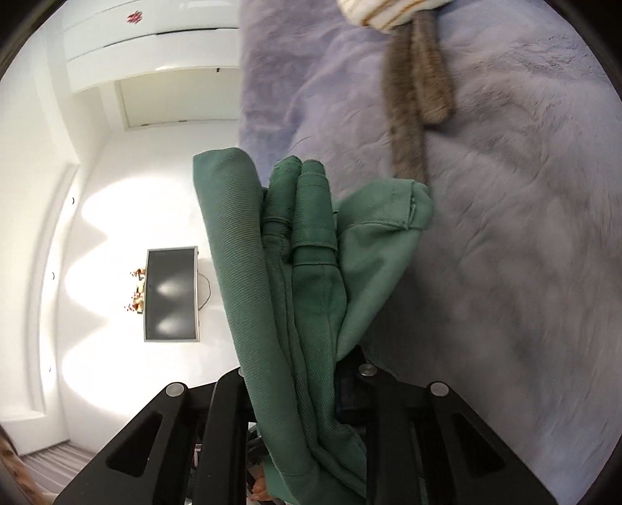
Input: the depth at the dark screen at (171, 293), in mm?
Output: 1517 millimetres
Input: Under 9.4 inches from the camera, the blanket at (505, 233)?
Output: Yep
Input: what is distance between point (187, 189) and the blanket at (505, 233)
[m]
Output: 2.200 metres
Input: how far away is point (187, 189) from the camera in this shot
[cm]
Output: 185.8 centimetres
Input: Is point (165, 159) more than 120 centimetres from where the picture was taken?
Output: Yep
